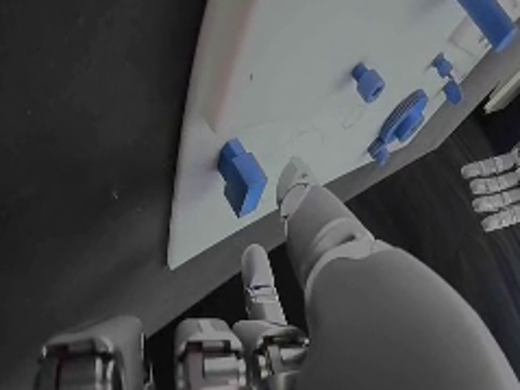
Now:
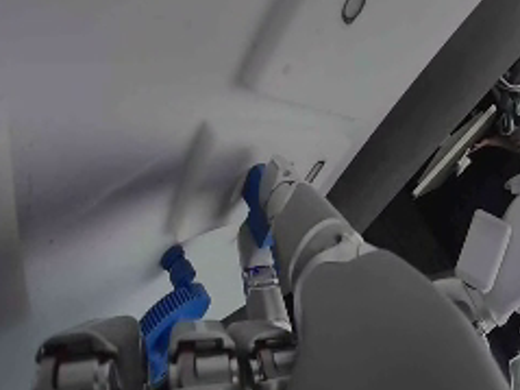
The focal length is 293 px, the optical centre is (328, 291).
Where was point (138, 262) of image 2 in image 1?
[435, 51]
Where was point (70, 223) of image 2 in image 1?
[457, 6]
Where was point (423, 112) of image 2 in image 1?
out of view
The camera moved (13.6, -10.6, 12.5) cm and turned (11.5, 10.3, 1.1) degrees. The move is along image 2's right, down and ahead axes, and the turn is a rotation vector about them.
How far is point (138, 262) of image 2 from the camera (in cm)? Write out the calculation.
Same point in image 1: (435, 51)
Lens distortion: too large to triangulate
Depth by eye ~ 12.1 cm
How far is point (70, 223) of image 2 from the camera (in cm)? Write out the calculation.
Same point in image 1: (457, 6)
Lens distortion: too large to triangulate
Depth by eye ~ 7.1 cm
